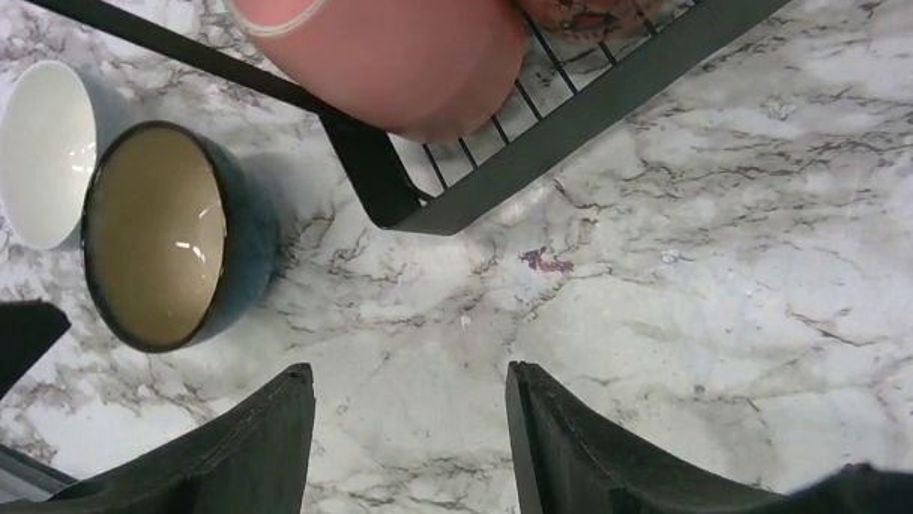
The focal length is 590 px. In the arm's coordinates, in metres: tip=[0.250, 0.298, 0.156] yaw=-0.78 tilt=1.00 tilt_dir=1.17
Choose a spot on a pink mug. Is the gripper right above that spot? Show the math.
Pink mug: at (400, 29)
Where the gripper would land: (581, 350)
Offset right in the image ≈ -0.023 m
Offset up in the image ≈ 0.109 m
Image right, in the arm's axes = (cos(yaw), sin(yaw)) = (cos(-0.78), sin(-0.78)) = (0.711, -0.703)
Image up, in the arm's axes = (-sin(yaw), cos(yaw)) = (0.703, 0.711)
Move = offset right × image right + offset up × image up = -0.023 × (0.711, -0.703) + 0.109 × (0.703, 0.711) = (0.060, 0.094) m
Target = tip + move = (0.250, 0.298) + (0.060, 0.094) = (0.310, 0.392) m
Length of the move = √(0.060² + 0.094²) = 0.112 m
Lined up (within 0.02 m)? 0.112 ≥ 0.02, so no
